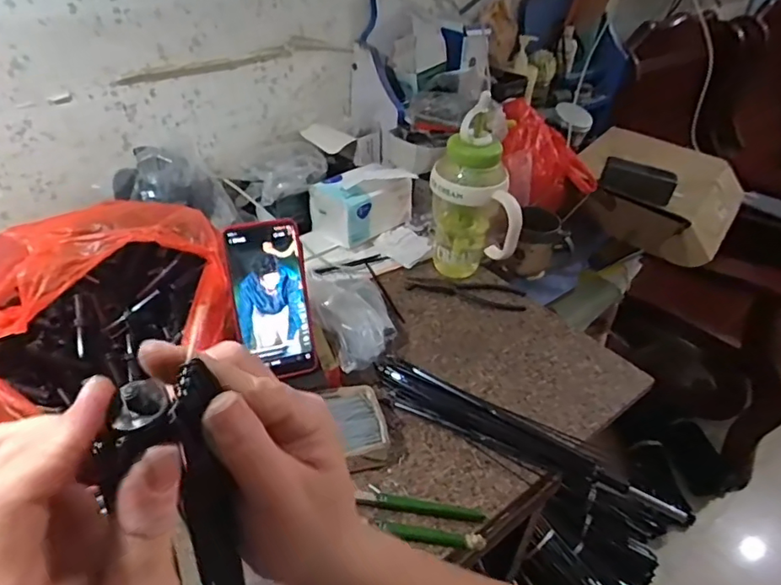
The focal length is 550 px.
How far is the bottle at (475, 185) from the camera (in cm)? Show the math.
Opposite edges: (484, 90), (492, 259)
Physical span across the line of sight ≈ 23.9 cm
Span in pixels = √((492 - 484)² + (259 - 90)²) = 169 px
Distance from the camera = focal length × physical span / span in pixels = 550 × 23.9 / 169 = 77.8 cm
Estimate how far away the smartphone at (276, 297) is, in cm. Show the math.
Opposite edges: (259, 222), (282, 377)
Physical span across the line of sight ≈ 16.3 cm
Span in pixels = √((282 - 259)² + (377 - 222)²) = 157 px
Distance from the camera = focal length × physical span / span in pixels = 550 × 16.3 / 157 = 57.1 cm
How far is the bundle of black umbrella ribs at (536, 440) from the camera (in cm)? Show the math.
Opposite edges: (377, 374), (692, 514)
Physical span across the line of sight ≈ 37.6 cm
Span in pixels = √((692 - 377)² + (514 - 374)²) = 345 px
Distance from the camera = focal length × physical span / span in pixels = 550 × 37.6 / 345 = 59.9 cm
